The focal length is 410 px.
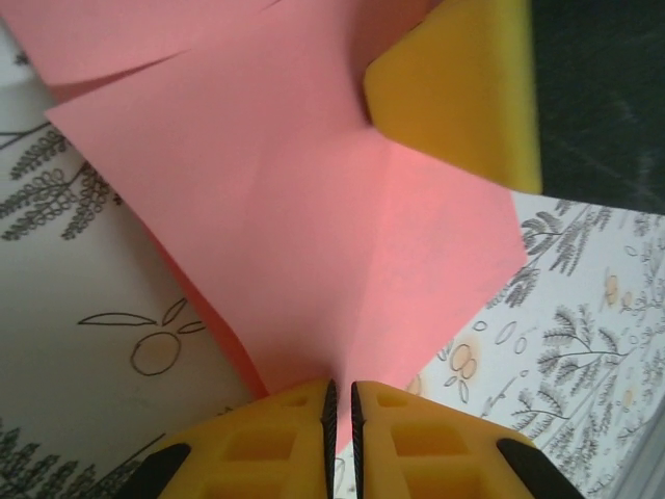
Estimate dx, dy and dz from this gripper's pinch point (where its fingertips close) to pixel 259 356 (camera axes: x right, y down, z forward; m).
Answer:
(-0.018, -0.012, -0.010)

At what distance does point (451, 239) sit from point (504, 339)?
1.82 inches

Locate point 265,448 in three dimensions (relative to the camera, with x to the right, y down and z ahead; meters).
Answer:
(-0.012, 0.035, 0.071)

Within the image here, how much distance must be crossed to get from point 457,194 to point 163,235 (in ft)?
0.255

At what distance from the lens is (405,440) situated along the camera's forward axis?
0.068 m

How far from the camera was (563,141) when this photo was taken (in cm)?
6.3

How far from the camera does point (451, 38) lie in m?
0.064

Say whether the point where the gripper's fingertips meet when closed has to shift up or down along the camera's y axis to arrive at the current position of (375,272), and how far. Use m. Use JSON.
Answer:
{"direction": "up", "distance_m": 0.029}

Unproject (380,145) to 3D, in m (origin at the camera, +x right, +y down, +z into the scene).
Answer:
(0.010, -0.025, 0.095)

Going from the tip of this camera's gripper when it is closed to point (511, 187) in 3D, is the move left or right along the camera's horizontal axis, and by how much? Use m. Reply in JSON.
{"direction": "right", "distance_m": 0.029}

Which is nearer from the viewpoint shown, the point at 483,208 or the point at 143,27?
the point at 143,27

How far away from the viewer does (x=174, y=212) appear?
0.234 feet

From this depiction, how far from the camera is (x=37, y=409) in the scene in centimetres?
6.4

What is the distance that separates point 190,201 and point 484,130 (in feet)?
0.172

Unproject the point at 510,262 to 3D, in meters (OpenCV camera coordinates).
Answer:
(0.057, 0.004, 0.132)

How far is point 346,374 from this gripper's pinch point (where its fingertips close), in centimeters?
0.6

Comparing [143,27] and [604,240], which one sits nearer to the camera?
[143,27]

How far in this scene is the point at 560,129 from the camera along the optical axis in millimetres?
63

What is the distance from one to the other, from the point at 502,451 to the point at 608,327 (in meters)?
0.155

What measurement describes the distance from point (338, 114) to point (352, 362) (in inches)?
2.27

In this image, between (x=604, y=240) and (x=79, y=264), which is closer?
(x=79, y=264)

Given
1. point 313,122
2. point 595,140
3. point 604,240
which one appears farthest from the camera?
point 604,240

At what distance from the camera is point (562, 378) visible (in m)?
0.162

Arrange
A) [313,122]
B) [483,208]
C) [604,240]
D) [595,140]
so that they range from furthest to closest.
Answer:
1. [604,240]
2. [483,208]
3. [313,122]
4. [595,140]

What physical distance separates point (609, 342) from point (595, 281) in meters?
0.036

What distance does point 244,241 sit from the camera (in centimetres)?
8.0

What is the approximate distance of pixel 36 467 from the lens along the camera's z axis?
0.065m
